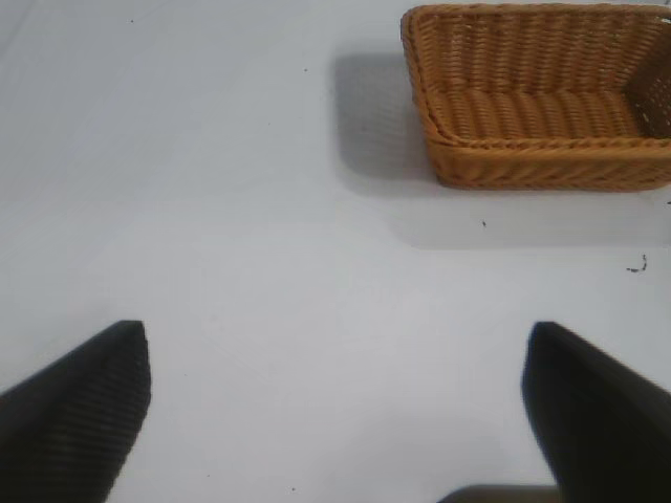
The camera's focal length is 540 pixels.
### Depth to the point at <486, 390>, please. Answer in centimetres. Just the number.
34.2

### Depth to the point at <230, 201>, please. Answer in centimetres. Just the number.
41.6

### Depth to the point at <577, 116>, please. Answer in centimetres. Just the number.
49.2

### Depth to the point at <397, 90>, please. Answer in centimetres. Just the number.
51.0

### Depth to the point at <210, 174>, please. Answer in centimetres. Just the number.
43.0

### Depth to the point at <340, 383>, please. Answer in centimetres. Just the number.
33.7

